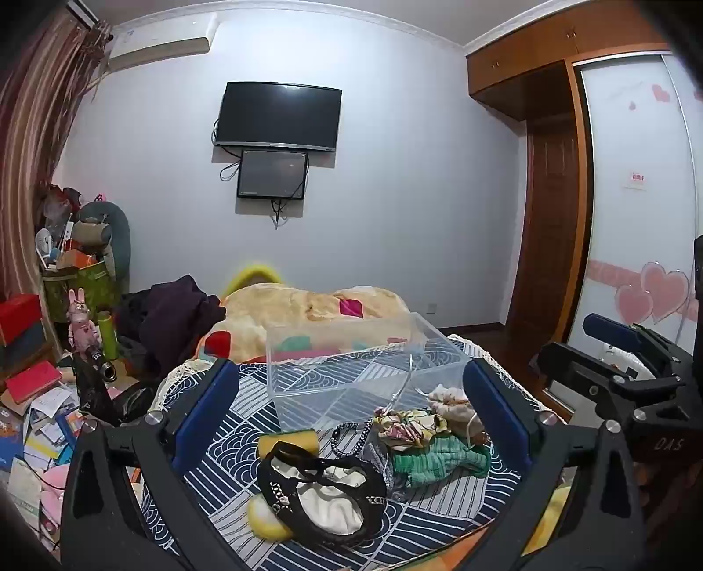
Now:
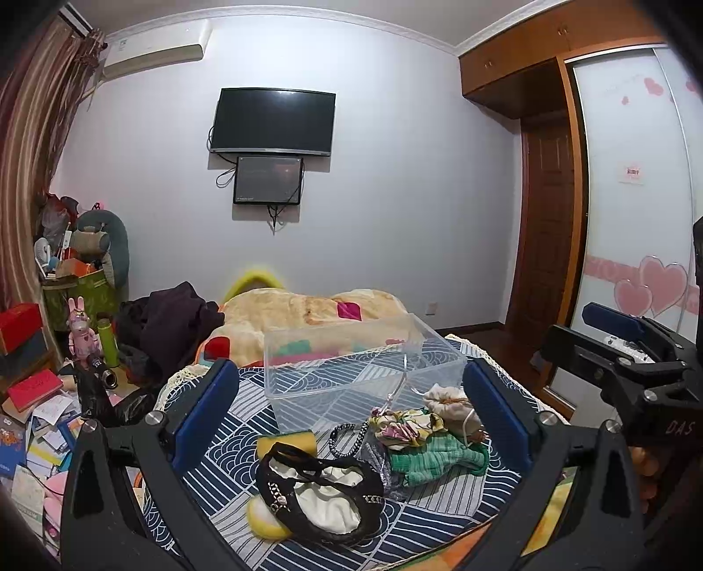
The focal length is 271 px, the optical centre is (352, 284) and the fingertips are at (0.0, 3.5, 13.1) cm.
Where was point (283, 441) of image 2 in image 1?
[285, 440]
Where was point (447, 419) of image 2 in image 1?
[451, 421]
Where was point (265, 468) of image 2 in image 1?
[267, 467]
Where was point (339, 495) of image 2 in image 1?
[341, 496]
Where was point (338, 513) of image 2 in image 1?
[341, 514]
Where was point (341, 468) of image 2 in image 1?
[343, 468]
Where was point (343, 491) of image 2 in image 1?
[345, 491]
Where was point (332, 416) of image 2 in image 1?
[335, 415]
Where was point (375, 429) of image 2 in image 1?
[379, 429]
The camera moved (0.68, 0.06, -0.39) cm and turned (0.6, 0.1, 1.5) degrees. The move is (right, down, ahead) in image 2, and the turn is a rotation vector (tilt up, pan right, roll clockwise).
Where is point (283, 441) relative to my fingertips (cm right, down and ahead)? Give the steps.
Match in image 1: (285, 440)
Lens distortion: too large to triangulate
Depth ≈ 24.0 cm
Right of the camera ≈ -7.1 cm
Down from the camera ≈ 16.4 cm
Offset = (right, down, depth) − fingertips = (-7.1, 16.4, 24.0) − (0.0, 3.5, 13.1) = (-7.1, 12.9, 10.9) cm
Between the fingers? no
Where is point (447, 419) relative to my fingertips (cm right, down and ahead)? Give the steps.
Match in image 1: (451, 421)
Lens distortion: too large to triangulate
Depth ≈ 24.9 cm
Right of the camera ≈ 10.1 cm
Down from the camera ≈ 14.4 cm
Offset = (right, down, depth) − fingertips = (10.1, 14.4, 24.9) − (0.0, 3.5, 13.1) = (10.1, 10.9, 11.8) cm
Between the fingers? no
